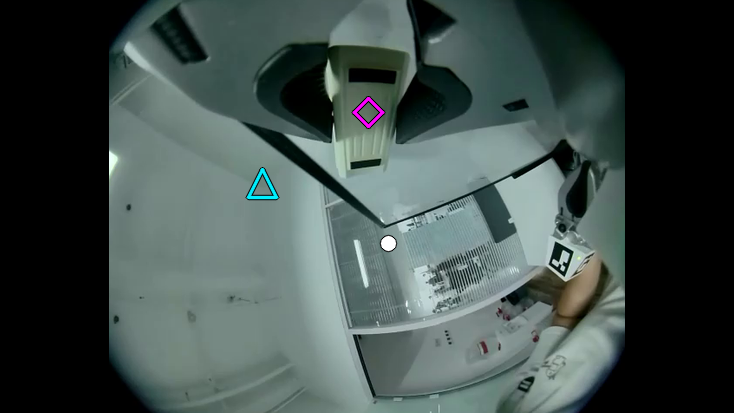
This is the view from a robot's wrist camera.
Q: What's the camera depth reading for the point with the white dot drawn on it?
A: 109.4 centimeters
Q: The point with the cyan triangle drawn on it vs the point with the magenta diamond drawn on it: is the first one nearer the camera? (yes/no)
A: no
